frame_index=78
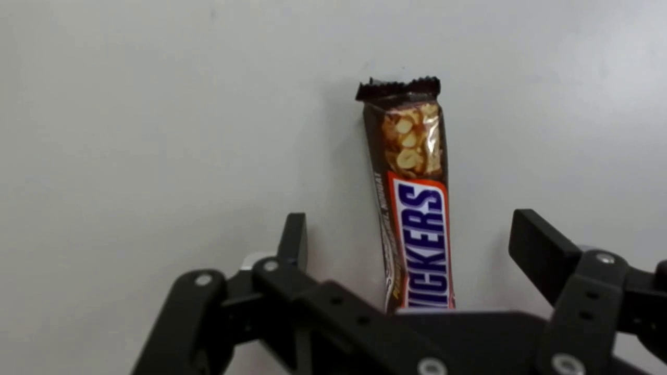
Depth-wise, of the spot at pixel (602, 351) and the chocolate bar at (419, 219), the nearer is the spot at pixel (602, 351).
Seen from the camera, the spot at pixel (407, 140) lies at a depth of 14.6cm.
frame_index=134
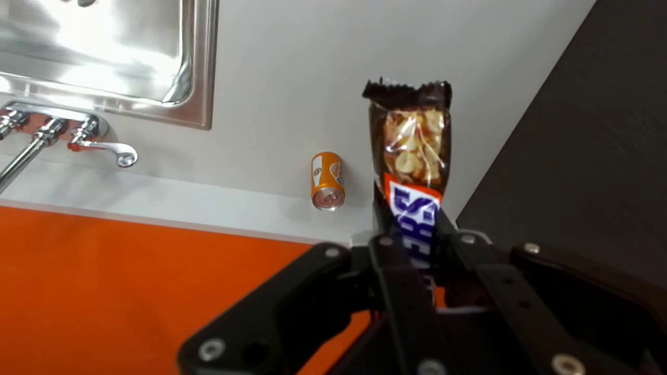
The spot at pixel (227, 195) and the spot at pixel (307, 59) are 29.8cm apart.
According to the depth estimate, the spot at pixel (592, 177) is 51.3cm from the camera.
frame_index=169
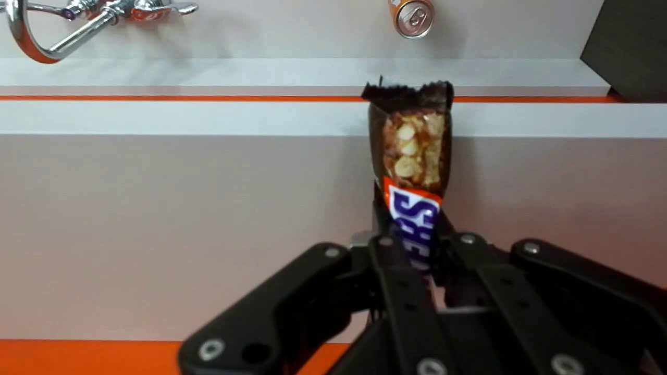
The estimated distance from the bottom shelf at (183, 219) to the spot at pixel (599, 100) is 62.5cm.
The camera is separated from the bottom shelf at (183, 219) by 19.1cm.
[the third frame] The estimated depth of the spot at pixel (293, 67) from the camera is 63.1cm.
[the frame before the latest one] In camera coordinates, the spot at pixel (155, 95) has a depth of 62.9cm.
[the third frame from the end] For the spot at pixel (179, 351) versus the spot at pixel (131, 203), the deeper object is the spot at pixel (131, 203).
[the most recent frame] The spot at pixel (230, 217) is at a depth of 18.9cm.
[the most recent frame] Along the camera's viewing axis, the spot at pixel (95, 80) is 60.4cm out.
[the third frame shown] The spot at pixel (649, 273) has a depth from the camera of 21.3cm.
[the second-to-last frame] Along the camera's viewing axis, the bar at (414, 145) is 14.3cm out.
